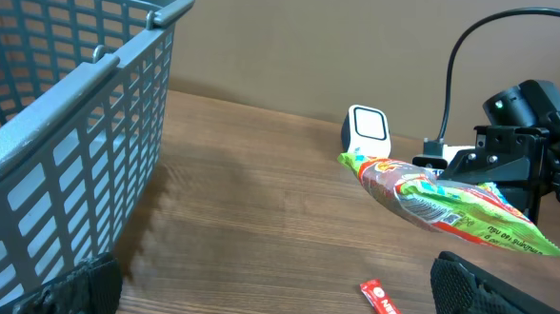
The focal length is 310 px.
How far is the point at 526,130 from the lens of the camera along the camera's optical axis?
0.294 m

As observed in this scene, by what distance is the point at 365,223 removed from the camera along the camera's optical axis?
0.535m

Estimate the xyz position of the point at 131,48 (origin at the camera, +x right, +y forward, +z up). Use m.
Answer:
(-0.113, 0.235, 0.083)

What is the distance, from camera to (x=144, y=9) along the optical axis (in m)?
0.414

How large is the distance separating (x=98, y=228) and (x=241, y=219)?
0.219 metres

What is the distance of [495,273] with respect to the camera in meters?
0.508

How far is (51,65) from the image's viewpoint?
458mm

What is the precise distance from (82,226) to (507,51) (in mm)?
839

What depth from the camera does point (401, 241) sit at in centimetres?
51.9

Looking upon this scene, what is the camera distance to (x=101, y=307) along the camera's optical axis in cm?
8.5

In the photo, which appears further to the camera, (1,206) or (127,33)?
(127,33)

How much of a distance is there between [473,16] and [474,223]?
1.897ft

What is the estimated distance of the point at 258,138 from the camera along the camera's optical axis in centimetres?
66.0

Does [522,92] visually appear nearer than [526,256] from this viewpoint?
Yes

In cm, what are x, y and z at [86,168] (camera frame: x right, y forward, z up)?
(-14.3, 22.7, -0.9)

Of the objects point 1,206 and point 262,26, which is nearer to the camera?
point 1,206

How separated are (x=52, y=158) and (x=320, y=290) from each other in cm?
35.1

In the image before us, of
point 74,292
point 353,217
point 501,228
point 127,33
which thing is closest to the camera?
point 74,292

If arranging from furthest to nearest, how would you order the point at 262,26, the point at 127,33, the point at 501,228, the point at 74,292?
the point at 262,26 > the point at 127,33 > the point at 501,228 > the point at 74,292

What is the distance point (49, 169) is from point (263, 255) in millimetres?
312

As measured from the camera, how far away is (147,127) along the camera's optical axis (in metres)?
0.366

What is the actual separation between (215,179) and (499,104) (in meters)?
0.424

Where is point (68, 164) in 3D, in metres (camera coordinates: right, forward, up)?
(-0.137, 0.199, -0.005)
